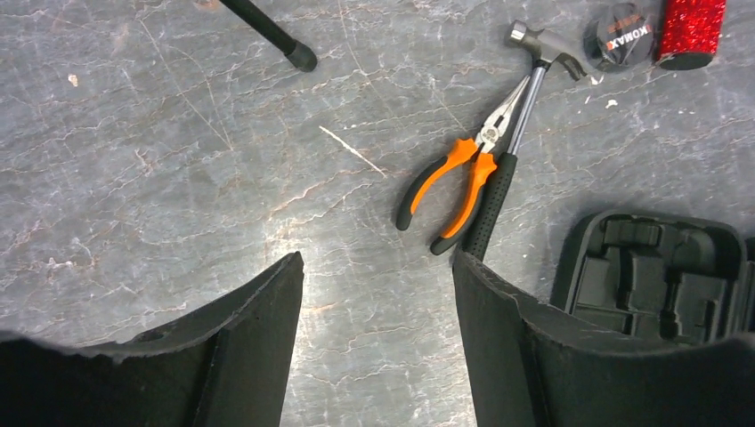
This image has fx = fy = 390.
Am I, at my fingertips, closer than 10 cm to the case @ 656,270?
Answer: No.
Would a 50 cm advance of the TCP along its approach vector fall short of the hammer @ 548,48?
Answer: No.
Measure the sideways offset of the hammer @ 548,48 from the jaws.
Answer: Right by 5.5 in.
